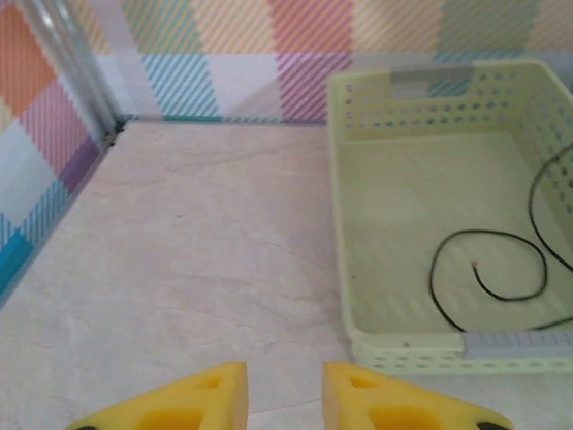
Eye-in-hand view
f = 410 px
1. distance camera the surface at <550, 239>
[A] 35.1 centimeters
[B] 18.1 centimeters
A
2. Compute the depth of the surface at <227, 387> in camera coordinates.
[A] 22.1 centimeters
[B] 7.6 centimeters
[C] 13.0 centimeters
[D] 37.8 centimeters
B
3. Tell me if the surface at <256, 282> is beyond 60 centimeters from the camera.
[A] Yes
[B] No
B
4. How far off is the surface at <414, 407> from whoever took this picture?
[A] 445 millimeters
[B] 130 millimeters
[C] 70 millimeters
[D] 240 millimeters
C
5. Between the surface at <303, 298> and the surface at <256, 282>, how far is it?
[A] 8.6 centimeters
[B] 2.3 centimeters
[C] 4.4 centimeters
C
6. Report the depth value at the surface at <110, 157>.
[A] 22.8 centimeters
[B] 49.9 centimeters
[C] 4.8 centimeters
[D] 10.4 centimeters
B
